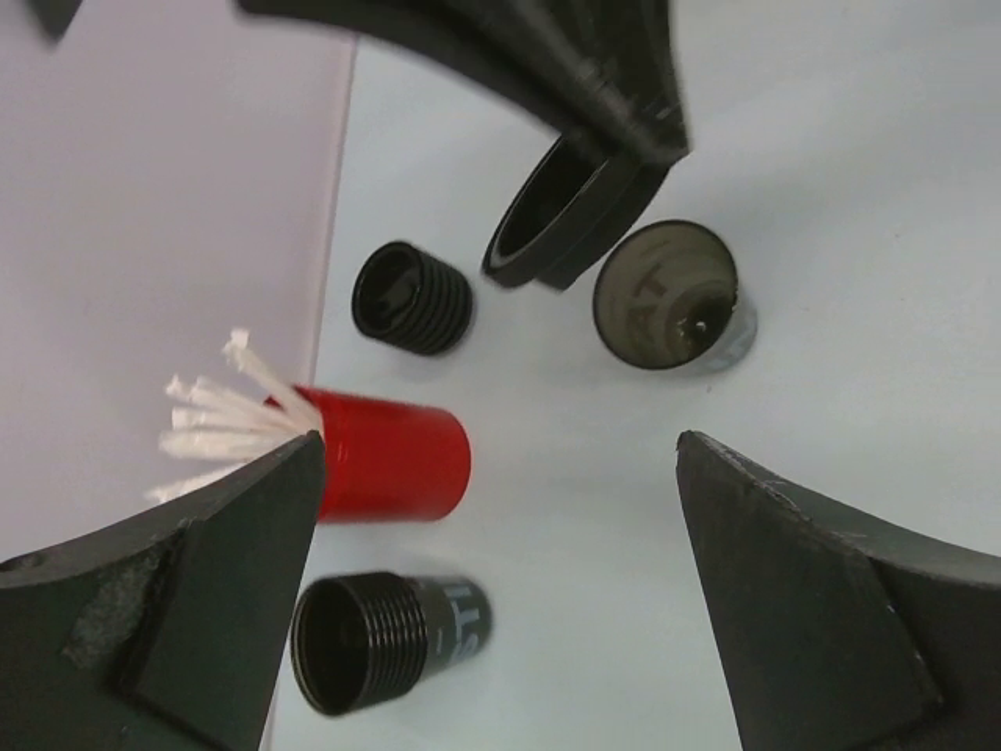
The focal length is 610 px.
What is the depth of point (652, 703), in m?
0.405
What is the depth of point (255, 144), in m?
0.679
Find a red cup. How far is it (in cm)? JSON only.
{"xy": [398, 457], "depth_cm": 47.0}
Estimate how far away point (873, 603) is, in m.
0.071
